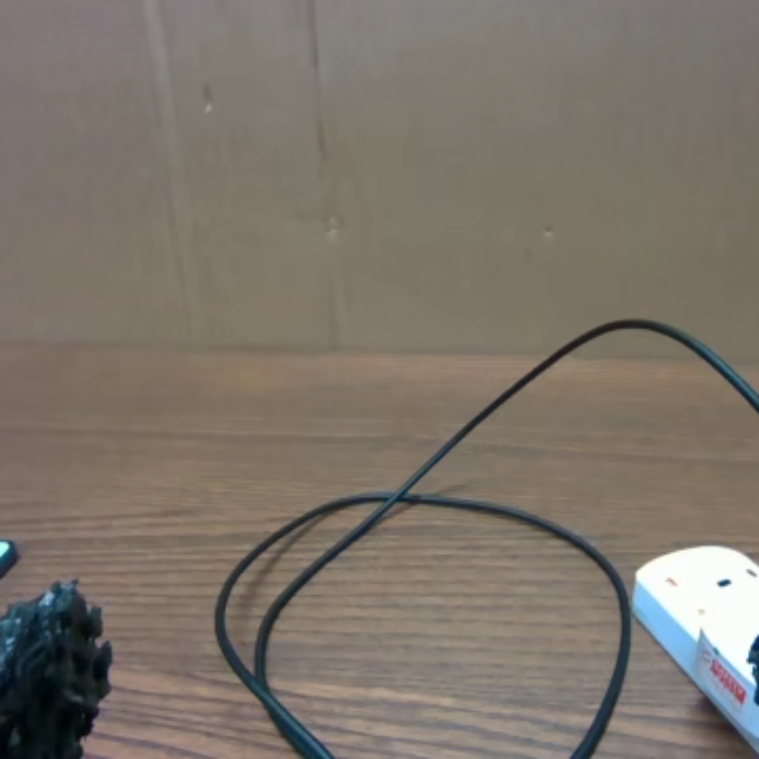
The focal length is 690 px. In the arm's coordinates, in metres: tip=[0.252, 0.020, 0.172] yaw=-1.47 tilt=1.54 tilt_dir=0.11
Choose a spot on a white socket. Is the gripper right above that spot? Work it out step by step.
White socket: pixel (713, 614)
Going straight down, the gripper lands: below the image
Gap right in the image ~ 0.115 m
Gap up in the image ~ 0.155 m
Image right, in the arm's axes = (cos(yaw), sin(yaw)) = (cos(-1.47), sin(-1.47)) = (0.101, -0.995)
Image up, in the arm's axes = (-sin(yaw), cos(yaw)) = (0.995, 0.101)
Move = gap right * image right + gap up * image up = 0.115 * (0.101, -0.995) + 0.155 * (0.995, 0.101) = (0.166, -0.099) m
Target = tip + move = (0.252, 0.020) + (0.166, -0.099) = (0.418, -0.079) m
Distance to move = sqrt(0.166**2 + (-0.099)**2) = 0.193 m
Lined up (within 0.02 m)? 0.193 >= 0.02, so no
